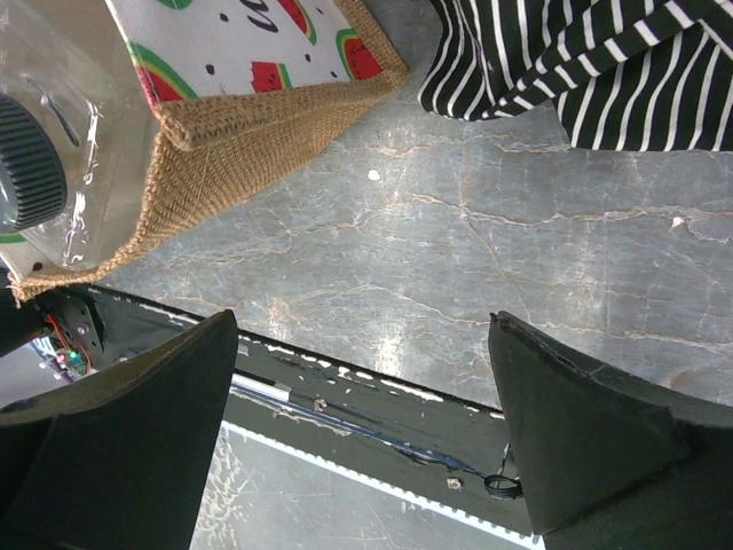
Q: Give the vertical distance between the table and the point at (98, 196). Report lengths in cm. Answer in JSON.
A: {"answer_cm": 16.1}
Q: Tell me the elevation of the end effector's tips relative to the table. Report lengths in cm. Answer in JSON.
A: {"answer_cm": 13.1}
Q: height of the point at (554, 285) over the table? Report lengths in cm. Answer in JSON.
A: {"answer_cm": 0.0}
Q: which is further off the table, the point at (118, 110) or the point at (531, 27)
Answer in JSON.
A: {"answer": "point at (118, 110)"}
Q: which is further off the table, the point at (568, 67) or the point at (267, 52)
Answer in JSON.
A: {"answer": "point at (267, 52)"}
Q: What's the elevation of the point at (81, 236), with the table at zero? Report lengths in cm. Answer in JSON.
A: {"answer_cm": 16.2}
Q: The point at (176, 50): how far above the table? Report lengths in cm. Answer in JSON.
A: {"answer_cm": 14.1}
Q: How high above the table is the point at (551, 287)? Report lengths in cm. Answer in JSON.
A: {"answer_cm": 0.0}
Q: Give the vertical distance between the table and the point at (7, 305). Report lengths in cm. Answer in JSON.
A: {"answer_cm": 4.1}
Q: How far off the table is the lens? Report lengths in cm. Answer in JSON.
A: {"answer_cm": 24.3}
